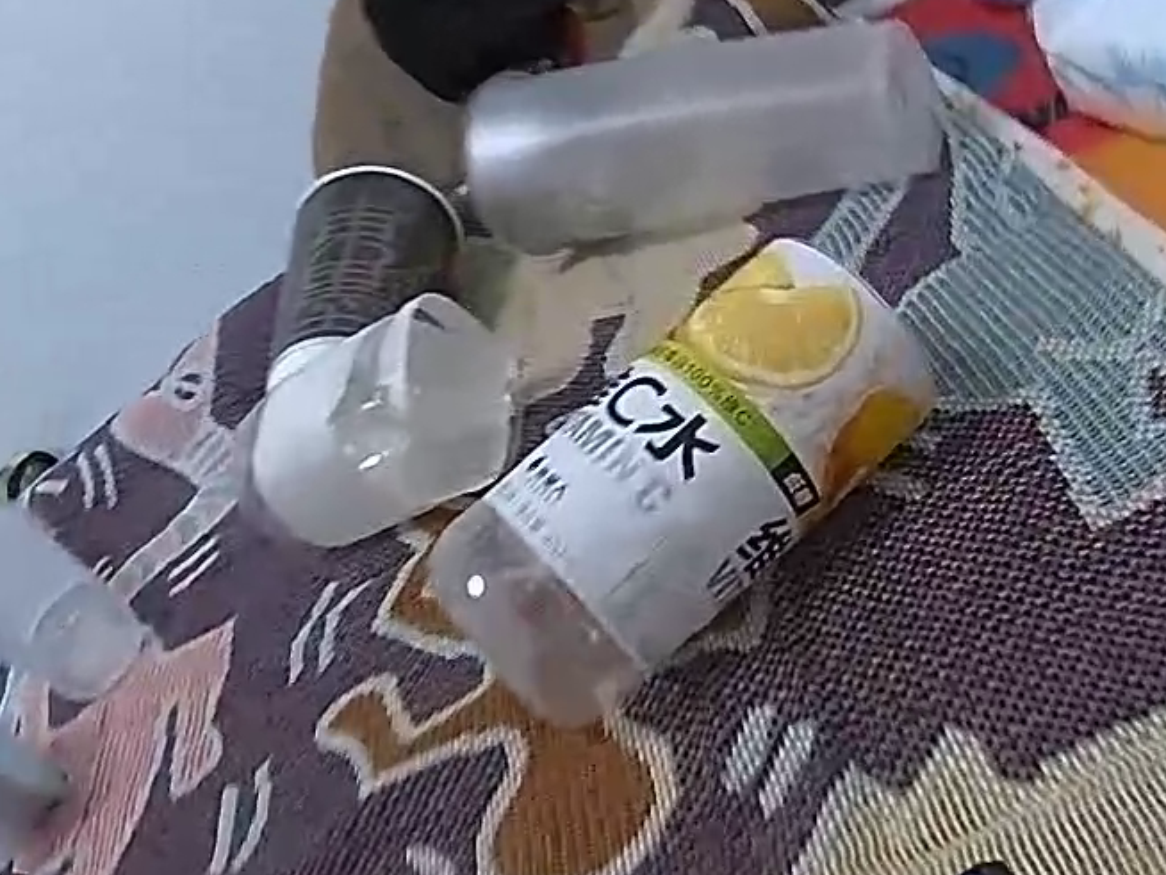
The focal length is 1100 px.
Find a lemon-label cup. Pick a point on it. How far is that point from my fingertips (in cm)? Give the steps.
Where the fingertips would meet: at (503, 860), depth ≈ 12.9 cm
Lemon-label cup: at (669, 492), depth ≈ 25.4 cm
Ahead = object depth - fingertip depth = 25.4 - 12.9 = 12.5 cm
Right of the fingertips ≈ 4.0 cm
Down from the fingertips ≈ -5.2 cm
Total distance = √(ahead² + right² + down²) = √(12.5² + 4.0² + (-5.2)²) = 14.1 cm
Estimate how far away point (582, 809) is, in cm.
27.5
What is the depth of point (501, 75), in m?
1.01
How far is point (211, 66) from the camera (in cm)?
166.0
